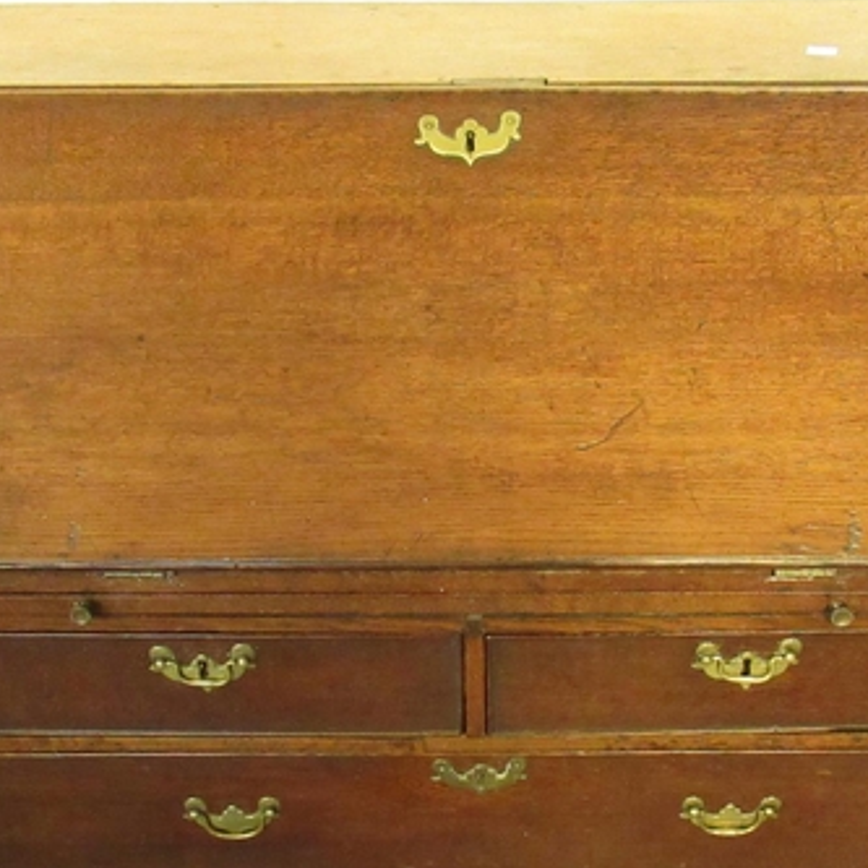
1. How long is the brass hardware at 746,663 in reality?
(A) 0.08 metres (B) 0.04 metres
A
2. Distance of the wide drawer at 480,822 from the lens?
(A) 3.15 metres (B) 4.57 metres (C) 1.49 metres (D) 2.16 metres
C
3. Measure how far the fall-front bureau flap at 475,324 and the oak bureau at 480,533 are from each other.
(A) 0.49 metres (B) 0.16 metres (C) 0.09 metres (D) 0.28 metres
B
